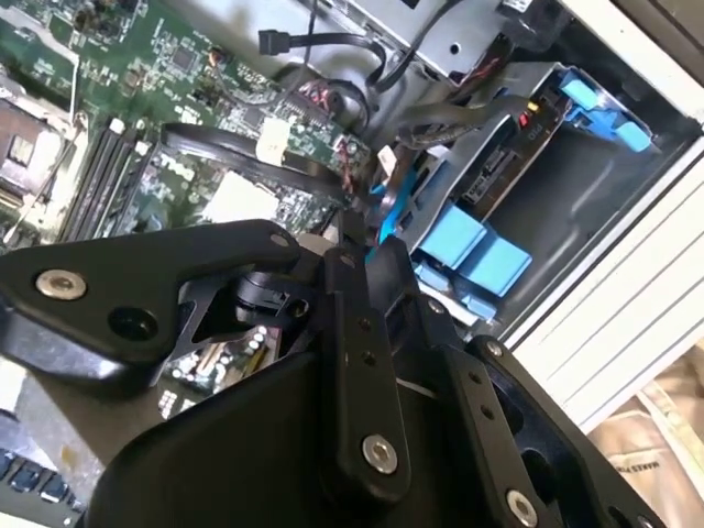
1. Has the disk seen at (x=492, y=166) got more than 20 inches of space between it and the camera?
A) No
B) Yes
A)
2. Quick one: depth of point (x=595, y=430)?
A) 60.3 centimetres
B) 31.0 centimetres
A)
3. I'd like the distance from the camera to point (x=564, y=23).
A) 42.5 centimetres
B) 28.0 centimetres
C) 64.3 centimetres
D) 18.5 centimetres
D)
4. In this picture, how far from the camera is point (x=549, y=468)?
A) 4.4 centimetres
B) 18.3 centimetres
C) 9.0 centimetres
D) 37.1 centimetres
C)
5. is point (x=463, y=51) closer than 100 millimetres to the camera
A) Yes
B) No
B)
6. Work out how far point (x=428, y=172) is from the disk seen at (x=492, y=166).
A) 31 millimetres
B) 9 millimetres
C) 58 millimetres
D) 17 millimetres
C)
